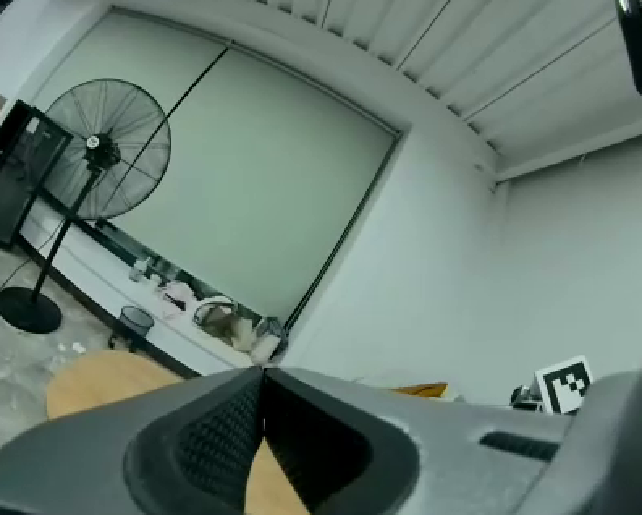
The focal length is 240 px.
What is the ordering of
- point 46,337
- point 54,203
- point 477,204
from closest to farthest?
point 46,337
point 54,203
point 477,204

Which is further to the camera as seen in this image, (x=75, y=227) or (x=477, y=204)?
(x=477, y=204)

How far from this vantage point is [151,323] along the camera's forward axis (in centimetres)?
128.3

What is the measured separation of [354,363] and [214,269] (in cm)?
123.0

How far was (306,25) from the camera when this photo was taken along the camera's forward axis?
5.281 feet

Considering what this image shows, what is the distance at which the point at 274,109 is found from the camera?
1.797m

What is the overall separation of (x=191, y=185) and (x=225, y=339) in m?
1.169

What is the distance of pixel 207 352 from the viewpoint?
143.9 cm

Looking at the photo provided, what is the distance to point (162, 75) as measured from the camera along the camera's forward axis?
5.001 ft

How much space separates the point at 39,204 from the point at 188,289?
150.3 centimetres

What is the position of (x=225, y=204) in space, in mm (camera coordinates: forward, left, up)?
(1690, 697, 397)

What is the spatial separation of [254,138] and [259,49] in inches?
36.04

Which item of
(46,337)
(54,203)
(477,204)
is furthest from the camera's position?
(477,204)

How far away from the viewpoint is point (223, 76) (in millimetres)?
1674

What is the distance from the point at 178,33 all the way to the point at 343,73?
1659mm

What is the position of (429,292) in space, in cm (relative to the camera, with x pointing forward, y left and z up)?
(188.7, -83.7, -26.4)

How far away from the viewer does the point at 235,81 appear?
67.06 inches

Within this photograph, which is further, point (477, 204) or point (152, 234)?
point (477, 204)

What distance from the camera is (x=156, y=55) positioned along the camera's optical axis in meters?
1.500

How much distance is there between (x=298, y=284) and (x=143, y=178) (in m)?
1.288

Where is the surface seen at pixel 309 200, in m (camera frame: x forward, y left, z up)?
(1.880, 0.079, 0.446)

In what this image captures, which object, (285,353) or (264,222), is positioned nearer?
(285,353)

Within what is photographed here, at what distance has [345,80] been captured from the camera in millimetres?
1759
